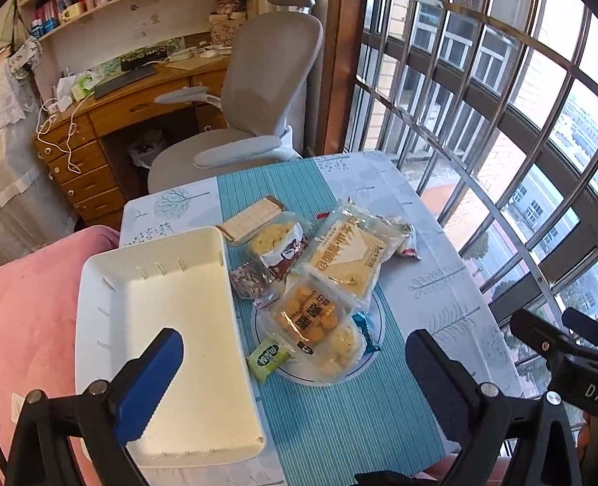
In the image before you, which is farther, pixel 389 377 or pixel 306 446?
pixel 389 377

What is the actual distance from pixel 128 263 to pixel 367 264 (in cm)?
38.4

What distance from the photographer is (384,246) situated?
403 millimetres

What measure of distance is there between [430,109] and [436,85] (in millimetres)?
74

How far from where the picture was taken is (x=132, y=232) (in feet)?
1.590

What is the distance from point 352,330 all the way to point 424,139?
597 millimetres

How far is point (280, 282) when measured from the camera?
1.340 ft

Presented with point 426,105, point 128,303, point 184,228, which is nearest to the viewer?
point 128,303

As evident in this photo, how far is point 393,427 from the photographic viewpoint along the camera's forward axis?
0.300 m

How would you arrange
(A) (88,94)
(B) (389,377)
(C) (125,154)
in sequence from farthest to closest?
(C) (125,154)
(A) (88,94)
(B) (389,377)

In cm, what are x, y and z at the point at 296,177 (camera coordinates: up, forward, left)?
(14.5, 58.6, 0.6)

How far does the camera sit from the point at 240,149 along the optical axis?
2.032 ft

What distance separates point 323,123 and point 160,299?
0.949 metres

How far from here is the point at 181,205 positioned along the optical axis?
1.735 ft

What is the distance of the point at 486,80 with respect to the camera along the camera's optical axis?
16.46 inches

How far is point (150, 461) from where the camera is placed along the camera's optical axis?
24.2 cm

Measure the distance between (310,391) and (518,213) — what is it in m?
0.571

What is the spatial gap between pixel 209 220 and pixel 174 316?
0.203 m

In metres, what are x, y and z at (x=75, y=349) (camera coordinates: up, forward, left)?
(-0.142, 0.251, 0.305)

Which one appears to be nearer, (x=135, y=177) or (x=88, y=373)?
(x=88, y=373)

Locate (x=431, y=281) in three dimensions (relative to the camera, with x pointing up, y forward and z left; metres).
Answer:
(-0.068, 0.445, -0.242)

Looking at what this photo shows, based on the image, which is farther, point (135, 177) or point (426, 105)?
point (135, 177)

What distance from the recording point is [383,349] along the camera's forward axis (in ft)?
1.221
